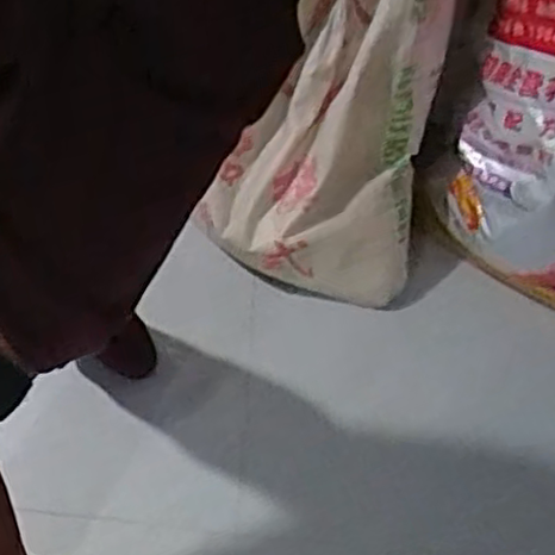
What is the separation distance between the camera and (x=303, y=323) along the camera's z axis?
138.4cm

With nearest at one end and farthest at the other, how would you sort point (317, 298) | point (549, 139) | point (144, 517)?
point (144, 517)
point (549, 139)
point (317, 298)

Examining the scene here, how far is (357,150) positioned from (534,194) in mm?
273

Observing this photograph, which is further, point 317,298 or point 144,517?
point 317,298

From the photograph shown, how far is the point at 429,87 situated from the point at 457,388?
486mm

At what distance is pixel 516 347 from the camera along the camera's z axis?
4.524 feet

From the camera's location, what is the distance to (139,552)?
1.05 meters

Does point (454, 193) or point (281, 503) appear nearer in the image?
point (281, 503)

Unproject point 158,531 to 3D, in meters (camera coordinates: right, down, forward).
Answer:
(-0.159, 0.343, 1.064)

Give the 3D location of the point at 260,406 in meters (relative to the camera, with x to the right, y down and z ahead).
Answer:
(-0.028, 0.202, 1.263)

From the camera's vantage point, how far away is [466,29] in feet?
4.47

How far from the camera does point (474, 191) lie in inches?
53.07

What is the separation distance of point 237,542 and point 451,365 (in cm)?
51.7

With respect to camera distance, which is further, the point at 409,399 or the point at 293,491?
the point at 409,399

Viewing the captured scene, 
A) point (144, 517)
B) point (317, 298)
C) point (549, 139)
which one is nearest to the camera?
point (144, 517)

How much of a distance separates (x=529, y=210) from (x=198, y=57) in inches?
42.45

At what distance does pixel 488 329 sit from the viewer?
4.567ft

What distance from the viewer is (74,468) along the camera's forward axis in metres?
1.09

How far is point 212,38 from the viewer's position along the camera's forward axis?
315 mm

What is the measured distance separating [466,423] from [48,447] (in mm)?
661

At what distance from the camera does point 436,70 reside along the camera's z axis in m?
1.36

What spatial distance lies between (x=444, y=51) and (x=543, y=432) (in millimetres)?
608

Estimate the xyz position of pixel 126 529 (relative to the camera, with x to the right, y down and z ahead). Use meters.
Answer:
(-0.202, 0.339, 1.059)
